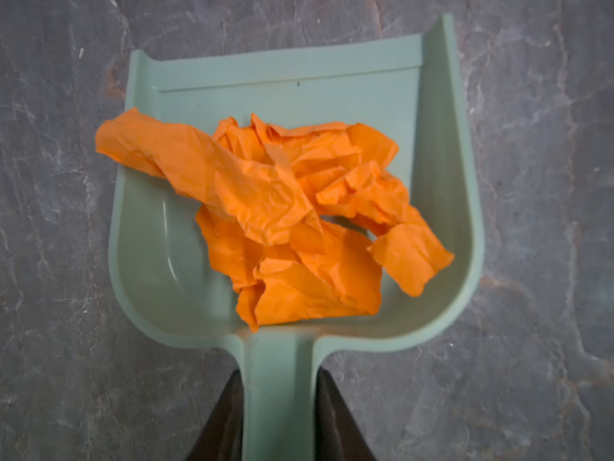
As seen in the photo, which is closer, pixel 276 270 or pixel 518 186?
pixel 276 270

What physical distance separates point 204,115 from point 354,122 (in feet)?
0.241

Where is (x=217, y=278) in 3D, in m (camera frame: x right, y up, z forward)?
(-0.044, -0.022, 0.121)

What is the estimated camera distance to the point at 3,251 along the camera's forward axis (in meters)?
0.138

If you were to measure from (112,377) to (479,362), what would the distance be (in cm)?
20.1

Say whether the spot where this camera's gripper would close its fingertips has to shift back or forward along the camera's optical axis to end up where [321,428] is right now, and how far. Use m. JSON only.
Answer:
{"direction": "back", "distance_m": 0.018}

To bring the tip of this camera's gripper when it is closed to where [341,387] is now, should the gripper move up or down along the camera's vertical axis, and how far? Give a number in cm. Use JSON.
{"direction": "down", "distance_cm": 2.5}

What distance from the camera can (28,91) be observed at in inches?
5.26

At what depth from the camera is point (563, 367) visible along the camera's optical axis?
135 millimetres

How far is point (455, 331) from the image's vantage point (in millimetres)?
135

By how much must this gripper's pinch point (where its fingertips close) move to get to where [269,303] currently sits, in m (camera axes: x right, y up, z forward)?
(-0.004, 0.026, 0.003)

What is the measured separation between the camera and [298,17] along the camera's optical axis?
0.426 feet

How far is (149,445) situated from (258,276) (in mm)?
136

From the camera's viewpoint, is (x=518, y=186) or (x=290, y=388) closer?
(x=290, y=388)

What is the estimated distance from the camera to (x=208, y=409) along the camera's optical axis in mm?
140

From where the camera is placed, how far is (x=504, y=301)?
0.134m

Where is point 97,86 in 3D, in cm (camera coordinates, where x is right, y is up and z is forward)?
(-11.7, 7.5, 13.3)

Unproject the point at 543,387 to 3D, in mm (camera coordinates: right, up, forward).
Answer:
(113, -71, 135)

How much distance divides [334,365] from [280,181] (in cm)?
9.9

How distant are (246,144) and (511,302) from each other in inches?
5.59

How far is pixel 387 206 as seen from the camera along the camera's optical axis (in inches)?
3.62

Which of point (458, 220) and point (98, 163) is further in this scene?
point (98, 163)

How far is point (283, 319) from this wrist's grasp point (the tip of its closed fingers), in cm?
2.1

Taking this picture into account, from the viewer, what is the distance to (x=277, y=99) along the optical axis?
0.125m

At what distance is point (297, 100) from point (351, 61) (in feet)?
0.098
